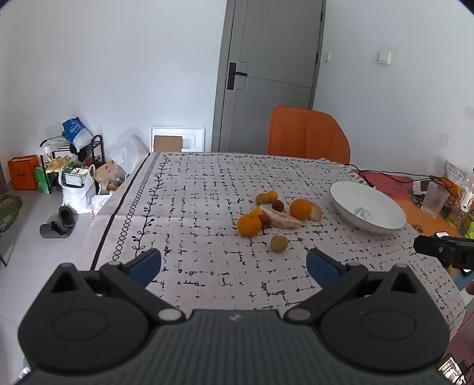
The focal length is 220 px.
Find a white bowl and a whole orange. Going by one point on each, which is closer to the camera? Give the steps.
White bowl: at (372, 211), depth ≈ 46.7 cm
Whole orange: at (249, 226), depth ≈ 35.0 cm
Comparison: 35.0 < 46.7
Answer: whole orange
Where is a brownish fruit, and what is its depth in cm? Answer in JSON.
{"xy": [278, 206], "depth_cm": 42.6}
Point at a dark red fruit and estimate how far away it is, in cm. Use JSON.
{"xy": [264, 218], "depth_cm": 37.8}
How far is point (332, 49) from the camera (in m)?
1.404
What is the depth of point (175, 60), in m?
1.472
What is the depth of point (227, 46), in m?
1.478
